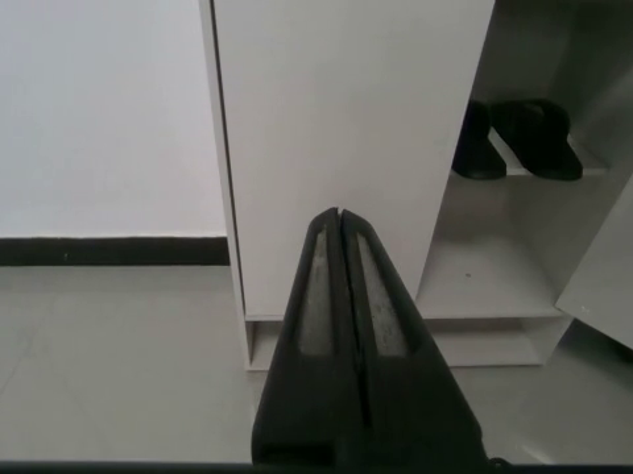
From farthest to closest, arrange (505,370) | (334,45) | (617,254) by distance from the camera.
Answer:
(505,370)
(617,254)
(334,45)

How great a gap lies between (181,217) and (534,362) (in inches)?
24.89

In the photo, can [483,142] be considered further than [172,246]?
No

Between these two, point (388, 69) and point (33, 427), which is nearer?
point (388, 69)

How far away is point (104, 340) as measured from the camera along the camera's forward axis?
0.699 metres

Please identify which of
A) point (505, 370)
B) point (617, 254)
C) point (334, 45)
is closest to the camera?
point (334, 45)

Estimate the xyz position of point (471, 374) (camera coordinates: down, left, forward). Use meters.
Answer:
(0.214, -0.240, 0.678)

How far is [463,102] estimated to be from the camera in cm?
40.5

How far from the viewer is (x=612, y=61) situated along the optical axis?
0.539 meters

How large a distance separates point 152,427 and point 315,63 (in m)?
0.524

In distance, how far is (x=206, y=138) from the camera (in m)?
0.679

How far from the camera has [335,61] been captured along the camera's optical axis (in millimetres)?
370

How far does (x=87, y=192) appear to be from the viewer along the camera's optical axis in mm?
729

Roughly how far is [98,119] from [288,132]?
403 mm

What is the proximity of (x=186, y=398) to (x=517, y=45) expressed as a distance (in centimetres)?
70.4

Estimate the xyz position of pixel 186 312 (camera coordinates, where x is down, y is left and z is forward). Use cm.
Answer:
(13.2, 22.6, 74.6)

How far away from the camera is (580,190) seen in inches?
23.31

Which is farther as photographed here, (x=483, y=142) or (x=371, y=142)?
(x=483, y=142)

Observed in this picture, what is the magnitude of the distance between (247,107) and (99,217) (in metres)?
0.504

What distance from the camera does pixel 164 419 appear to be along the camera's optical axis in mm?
605

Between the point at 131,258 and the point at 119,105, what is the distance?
0.293m

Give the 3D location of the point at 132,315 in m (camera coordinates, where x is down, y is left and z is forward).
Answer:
(0.135, 0.319, 0.739)

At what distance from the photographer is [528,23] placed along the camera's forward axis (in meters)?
0.621
